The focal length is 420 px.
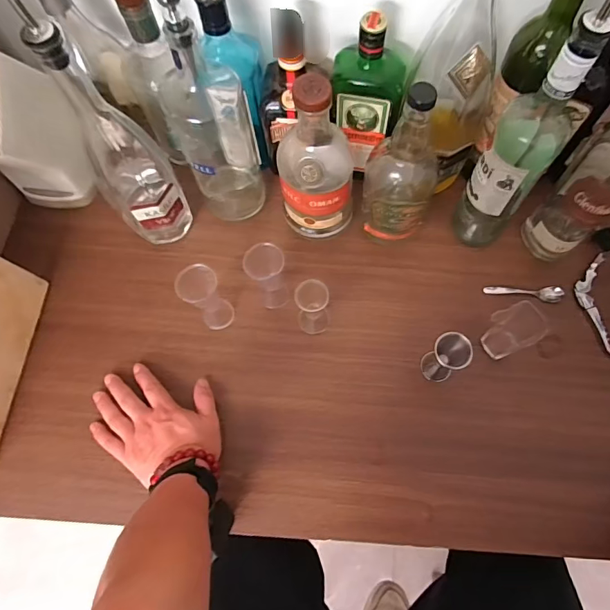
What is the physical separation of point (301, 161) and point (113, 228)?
305 mm

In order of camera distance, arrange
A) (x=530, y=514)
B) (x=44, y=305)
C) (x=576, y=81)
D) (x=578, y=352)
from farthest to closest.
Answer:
(x=44, y=305) → (x=578, y=352) → (x=530, y=514) → (x=576, y=81)

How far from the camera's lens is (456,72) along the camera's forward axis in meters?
0.450

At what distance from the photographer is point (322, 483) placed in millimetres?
504

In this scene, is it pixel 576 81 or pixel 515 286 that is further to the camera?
pixel 515 286

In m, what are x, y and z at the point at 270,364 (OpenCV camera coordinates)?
(-0.041, 0.079, 0.555)

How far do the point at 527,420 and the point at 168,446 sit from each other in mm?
437

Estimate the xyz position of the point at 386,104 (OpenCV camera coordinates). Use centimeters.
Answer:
(10.2, -24.2, 51.6)

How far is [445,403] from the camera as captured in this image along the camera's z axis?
528 millimetres

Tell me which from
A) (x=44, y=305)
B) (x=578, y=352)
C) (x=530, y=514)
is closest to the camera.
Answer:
(x=530, y=514)

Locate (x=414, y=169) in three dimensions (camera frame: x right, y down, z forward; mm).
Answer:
(134, -161, 504)

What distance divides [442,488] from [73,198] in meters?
0.631

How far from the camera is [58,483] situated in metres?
0.527

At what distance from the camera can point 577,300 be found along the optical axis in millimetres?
560

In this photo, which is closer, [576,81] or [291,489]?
[576,81]

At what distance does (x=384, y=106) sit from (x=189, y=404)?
0.436 meters

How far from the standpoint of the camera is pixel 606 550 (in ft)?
1.442

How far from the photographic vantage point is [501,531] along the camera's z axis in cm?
46.2

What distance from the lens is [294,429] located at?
0.527 meters

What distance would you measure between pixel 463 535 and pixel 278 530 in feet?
0.706

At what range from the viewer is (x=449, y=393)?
1.748 ft

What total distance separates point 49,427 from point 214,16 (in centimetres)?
50.8

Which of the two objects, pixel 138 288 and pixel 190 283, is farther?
pixel 138 288
